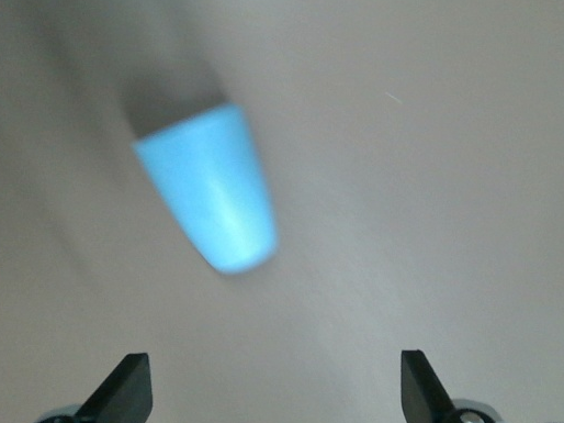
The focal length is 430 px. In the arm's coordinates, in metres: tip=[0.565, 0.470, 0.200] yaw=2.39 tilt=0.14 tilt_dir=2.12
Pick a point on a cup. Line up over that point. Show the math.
Cup: at (211, 187)
Going straight down, the gripper lands at: (259, 253)
Offset right in the image ~ -0.032 m
Offset up in the image ~ 0.051 m
Image right, in the arm's axes = (cos(yaw), sin(yaw)) = (cos(2.39), sin(2.39)) = (-0.731, 0.683)
Image up, in the arm's axes = (-sin(yaw), cos(yaw)) = (-0.683, -0.731)
Move = offset right * image right + offset up * image up = -0.032 * (-0.731, 0.683) + 0.051 * (-0.683, -0.731) = (-0.011, -0.059) m
Target = tip + move = (0.565, 0.470) + (-0.011, -0.059) = (0.554, 0.411) m
Distance to move = sqrt((-0.011)**2 + (-0.059)**2) = 0.060 m
Lined up before the move (within 0.02 m)? 0.060 >= 0.02, so no
